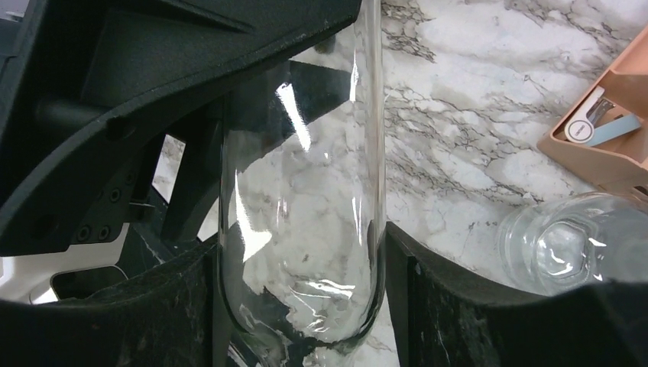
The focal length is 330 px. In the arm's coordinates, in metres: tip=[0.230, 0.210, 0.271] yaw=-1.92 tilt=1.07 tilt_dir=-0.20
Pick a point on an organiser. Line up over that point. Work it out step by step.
Organiser: pixel (610, 164)
Spot straight below the gripper: (314, 227)
Gap right in the picture ≈ 0.206 m
Gap up in the picture ≈ 0.058 m
Picture right, in the arm's axes = (cos(yaw), sin(yaw)) = (cos(-1.92), sin(-1.92)) = (-0.342, -0.940)
Picture up, in the arm's axes = (-sin(yaw), cos(yaw)) = (0.940, -0.342)
Move = gap right * picture right + gap up * picture up = 0.206 * (-0.342, -0.940) + 0.058 * (0.940, -0.342) = (-0.016, -0.213) m
Goal = tip + move = (0.230, 0.210) + (-0.016, -0.213) = (0.214, -0.003) m
Length of the move = sqrt((-0.016)^2 + (-0.213)^2) = 0.214 m
Lined up already (within 0.02 m)? 0.214 >= 0.02, so no
